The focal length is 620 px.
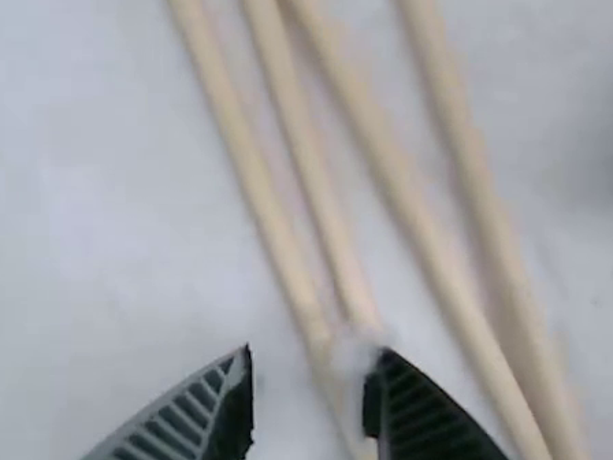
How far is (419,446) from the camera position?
0.321 feet

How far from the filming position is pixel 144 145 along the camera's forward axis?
121 millimetres

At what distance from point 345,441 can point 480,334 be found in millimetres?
37

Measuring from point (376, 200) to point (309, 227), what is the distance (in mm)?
14

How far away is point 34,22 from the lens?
0.116 metres

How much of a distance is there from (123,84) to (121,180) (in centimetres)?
1.8

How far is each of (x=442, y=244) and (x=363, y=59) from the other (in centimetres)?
3.9

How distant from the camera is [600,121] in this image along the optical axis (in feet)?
0.387

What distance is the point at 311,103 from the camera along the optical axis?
0.119 m

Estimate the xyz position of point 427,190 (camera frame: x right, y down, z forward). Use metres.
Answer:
(0.024, -0.008, 0.122)

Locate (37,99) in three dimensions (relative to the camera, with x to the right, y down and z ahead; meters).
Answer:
(-0.052, -0.025, 0.119)

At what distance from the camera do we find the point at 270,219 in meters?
0.122

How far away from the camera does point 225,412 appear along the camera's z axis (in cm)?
10.7

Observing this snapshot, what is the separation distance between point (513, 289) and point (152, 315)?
0.074 meters

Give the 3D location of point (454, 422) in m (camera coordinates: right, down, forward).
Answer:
(0.025, 0.032, 0.102)

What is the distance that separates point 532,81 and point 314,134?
41 millimetres

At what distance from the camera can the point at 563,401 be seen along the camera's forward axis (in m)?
0.128

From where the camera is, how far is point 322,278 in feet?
0.412
